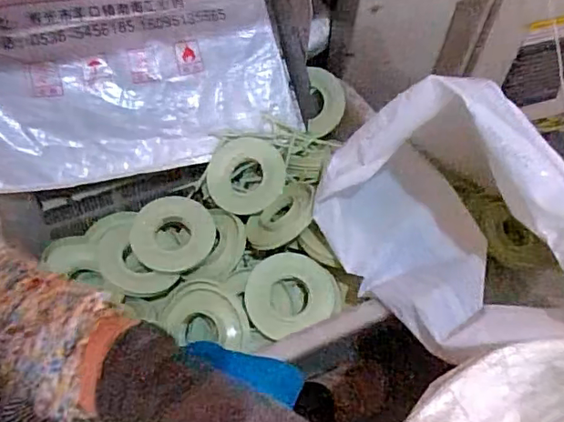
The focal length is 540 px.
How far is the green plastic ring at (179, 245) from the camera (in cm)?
84.8
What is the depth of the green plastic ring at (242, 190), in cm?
91.7
